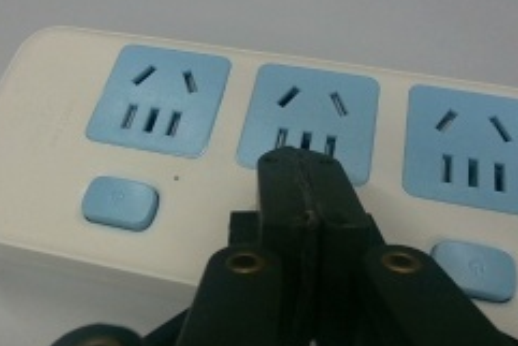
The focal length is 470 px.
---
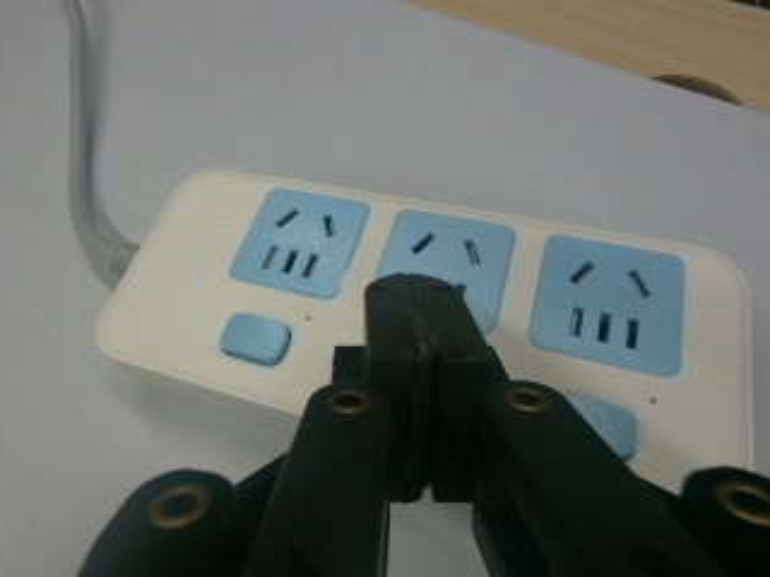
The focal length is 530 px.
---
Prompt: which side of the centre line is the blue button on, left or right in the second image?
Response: Left.

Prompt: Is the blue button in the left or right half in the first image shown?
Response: Left.

